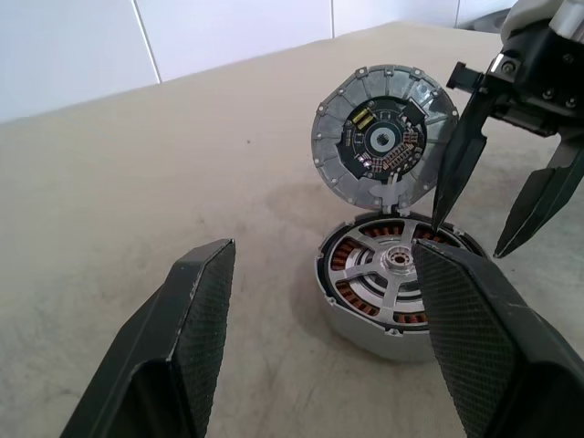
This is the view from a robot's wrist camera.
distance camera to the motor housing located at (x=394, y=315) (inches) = 6.7
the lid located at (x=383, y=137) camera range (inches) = 7.9
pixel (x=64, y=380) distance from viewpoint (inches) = 7.0
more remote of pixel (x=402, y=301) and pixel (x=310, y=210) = pixel (x=310, y=210)
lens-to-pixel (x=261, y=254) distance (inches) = 9.3
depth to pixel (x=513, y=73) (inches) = 7.0
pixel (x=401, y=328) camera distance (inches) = 6.4
